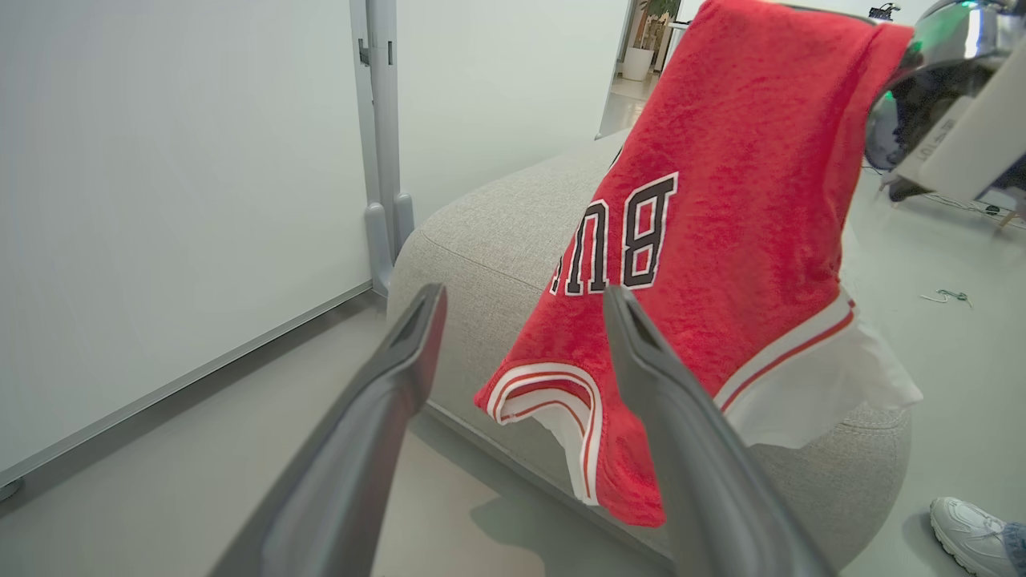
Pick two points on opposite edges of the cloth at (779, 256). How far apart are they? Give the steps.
Physical span ≈ 27.2 cm
Opposite edges: (626, 522), (910, 30)
Span in the image = √((910 - 626)² + (522 - 30)²) = 568 px
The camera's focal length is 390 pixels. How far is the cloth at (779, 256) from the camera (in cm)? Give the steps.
Distance = focal length · physical span / span in the image = 390 · 27.2 / 568 = 18.7 cm
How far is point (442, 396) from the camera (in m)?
0.487
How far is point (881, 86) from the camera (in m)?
0.134
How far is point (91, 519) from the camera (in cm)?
43.0
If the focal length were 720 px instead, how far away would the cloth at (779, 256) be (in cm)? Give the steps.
Distance = focal length · physical span / span in the image = 720 · 27.2 / 568 = 34.5 cm
